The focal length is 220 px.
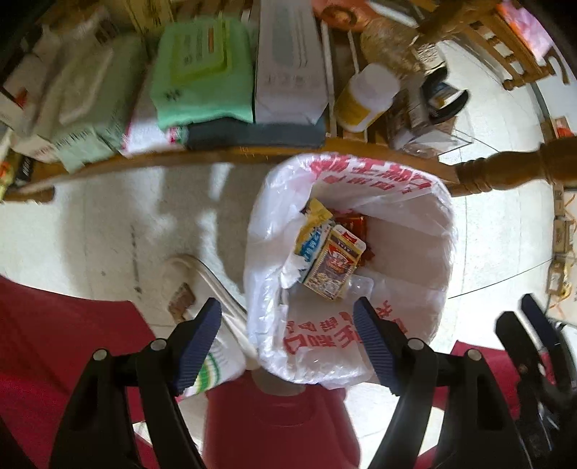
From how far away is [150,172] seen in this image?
367 millimetres

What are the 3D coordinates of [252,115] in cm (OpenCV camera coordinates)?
(-3.3, -12.4, 18.9)

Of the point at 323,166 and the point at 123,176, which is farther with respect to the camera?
the point at 123,176

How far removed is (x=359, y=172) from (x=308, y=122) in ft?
0.245

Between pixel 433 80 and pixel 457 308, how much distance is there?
618mm

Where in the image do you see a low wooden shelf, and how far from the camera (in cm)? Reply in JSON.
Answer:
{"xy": [216, 155], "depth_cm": 22.6}

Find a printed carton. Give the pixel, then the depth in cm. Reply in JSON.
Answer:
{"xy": [334, 269], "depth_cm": 33.8}

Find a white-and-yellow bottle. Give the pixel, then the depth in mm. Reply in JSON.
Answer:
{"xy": [368, 97], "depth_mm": 167}

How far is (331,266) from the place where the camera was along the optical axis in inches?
13.33

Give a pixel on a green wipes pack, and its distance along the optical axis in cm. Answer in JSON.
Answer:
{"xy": [202, 69], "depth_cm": 15.2}

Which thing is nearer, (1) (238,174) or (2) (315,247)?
(2) (315,247)

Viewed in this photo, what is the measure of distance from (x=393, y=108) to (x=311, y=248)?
0.238 metres

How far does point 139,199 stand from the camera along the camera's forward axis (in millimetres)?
370

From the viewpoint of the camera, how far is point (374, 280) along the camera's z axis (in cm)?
33.5

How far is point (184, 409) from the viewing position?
42.2 cm

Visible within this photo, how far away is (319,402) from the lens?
31.2cm

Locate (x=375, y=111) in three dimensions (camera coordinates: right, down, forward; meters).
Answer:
(0.089, -0.131, 0.180)

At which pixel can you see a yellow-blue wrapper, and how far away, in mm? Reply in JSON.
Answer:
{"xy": [310, 229], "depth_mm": 334}

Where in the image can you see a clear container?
[429, 119]

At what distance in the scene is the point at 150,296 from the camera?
0.388 meters

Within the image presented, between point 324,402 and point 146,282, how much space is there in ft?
1.360

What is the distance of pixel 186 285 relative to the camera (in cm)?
33.4
